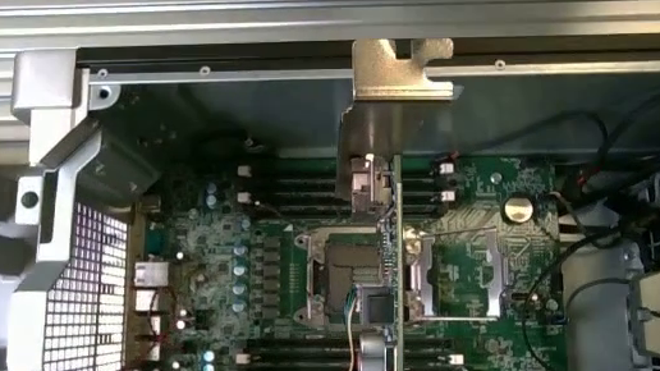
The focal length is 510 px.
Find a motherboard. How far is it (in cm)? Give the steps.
Location: (279, 299)
Endpoints: (159, 336), (563, 331)
Size in the image = sqrt((563 - 159)^2 + (336 - 331)^2) = 404 px
True size: about 29.2 cm
Distance = focal length * true size / size in the image = 510 * 29.2 / 404 = 36.9 cm
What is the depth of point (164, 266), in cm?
34.9
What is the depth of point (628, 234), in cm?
37.3
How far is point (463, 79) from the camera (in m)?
0.240
